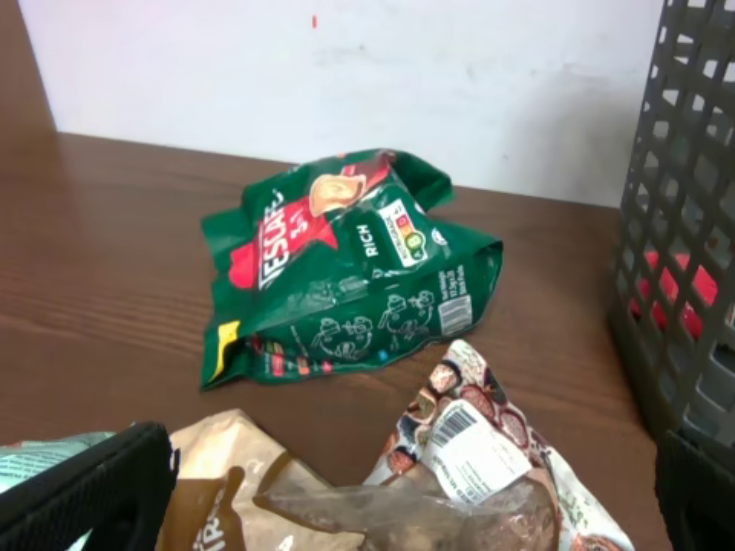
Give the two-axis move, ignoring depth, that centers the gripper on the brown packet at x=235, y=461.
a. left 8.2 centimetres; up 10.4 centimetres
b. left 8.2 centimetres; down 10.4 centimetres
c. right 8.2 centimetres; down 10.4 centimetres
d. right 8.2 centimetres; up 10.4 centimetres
b

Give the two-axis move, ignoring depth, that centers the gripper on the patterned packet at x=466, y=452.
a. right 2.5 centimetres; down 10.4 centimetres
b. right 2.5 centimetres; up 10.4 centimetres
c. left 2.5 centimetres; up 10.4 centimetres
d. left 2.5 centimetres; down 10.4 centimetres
a

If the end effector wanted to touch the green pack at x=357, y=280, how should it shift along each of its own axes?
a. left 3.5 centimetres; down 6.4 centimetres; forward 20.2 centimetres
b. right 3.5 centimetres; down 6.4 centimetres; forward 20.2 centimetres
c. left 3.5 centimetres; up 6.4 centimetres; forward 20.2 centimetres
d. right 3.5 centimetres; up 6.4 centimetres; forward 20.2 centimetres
a

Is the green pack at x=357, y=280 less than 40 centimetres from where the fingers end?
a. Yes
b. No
a

